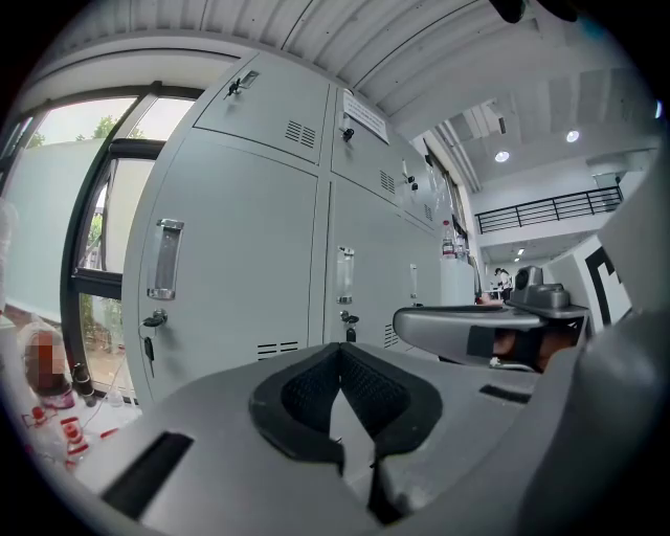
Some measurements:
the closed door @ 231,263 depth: 20.2 cm.
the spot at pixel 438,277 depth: 60.4 cm.
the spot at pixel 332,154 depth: 32.8 cm.
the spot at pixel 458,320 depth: 7.8 cm.
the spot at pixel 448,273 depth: 62.8 cm.
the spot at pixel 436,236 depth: 63.3 cm.
